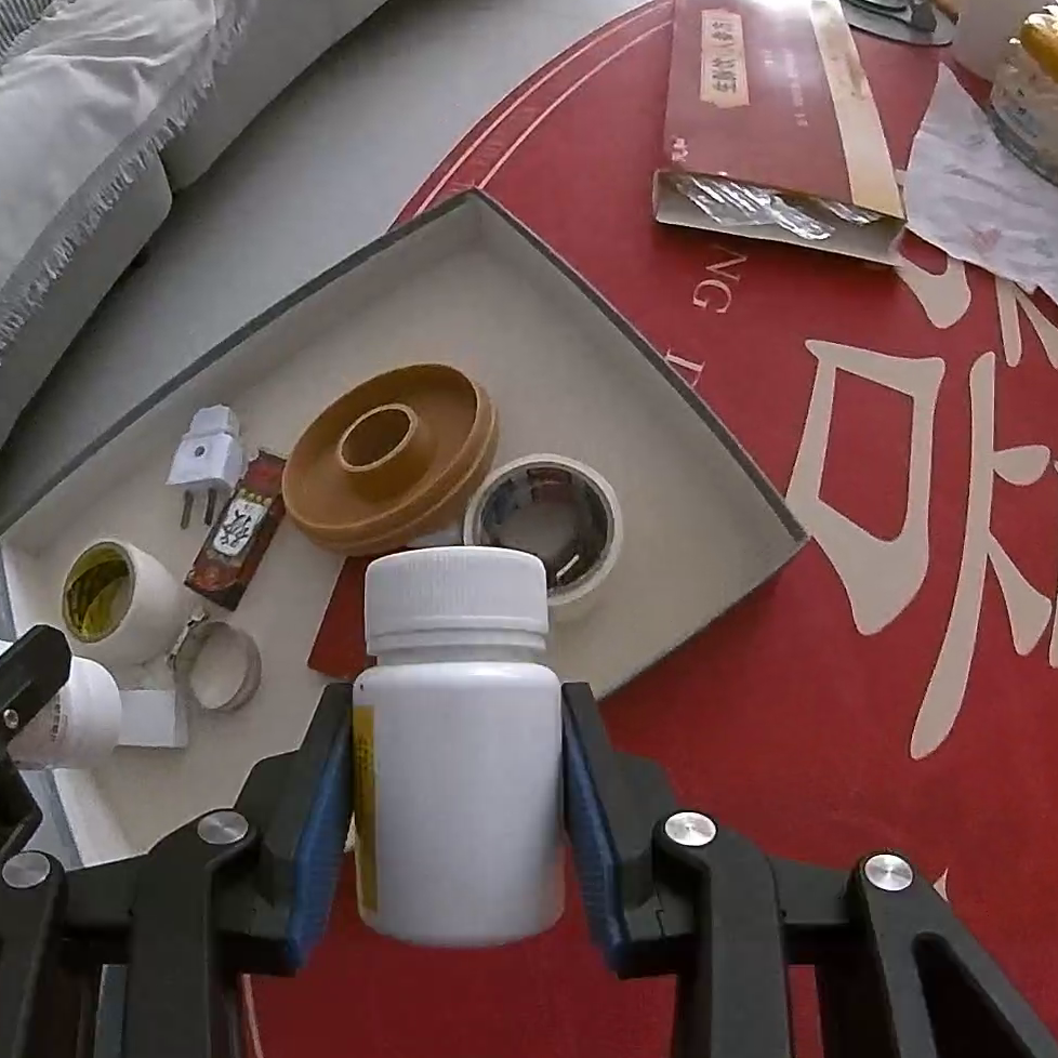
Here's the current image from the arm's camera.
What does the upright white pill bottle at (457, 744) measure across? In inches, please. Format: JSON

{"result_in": 1.3}

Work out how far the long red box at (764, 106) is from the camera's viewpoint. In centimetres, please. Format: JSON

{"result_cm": 27.6}

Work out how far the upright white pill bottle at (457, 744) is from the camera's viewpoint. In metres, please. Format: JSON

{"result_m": 0.095}

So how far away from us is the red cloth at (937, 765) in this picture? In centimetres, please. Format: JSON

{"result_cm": 18.3}

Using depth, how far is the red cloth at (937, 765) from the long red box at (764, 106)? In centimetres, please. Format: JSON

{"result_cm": 32.4}

